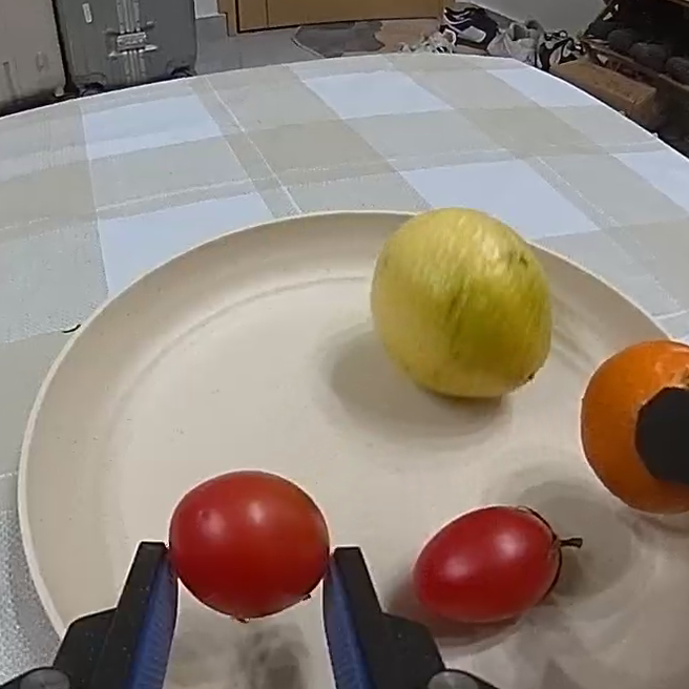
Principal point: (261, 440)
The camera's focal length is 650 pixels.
Locate the yellow-green lemon in 3D relative to the camera. Output x, y, z in cm, where the axes are x right, y down, z forward.
(6.3, -2.8, 18.4)
